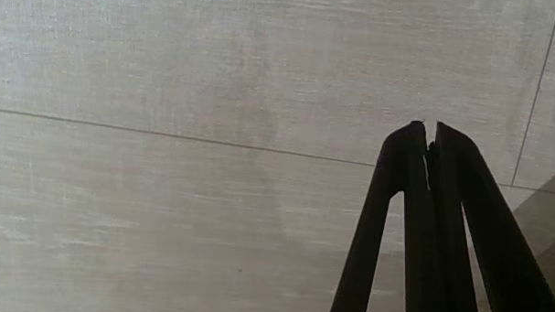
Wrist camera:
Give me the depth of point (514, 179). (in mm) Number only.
444
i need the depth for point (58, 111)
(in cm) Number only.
48.7
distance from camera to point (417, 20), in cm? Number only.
41.1
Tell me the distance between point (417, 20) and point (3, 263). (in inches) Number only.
16.1
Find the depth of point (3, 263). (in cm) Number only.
55.6
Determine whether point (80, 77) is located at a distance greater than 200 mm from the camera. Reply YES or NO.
YES.
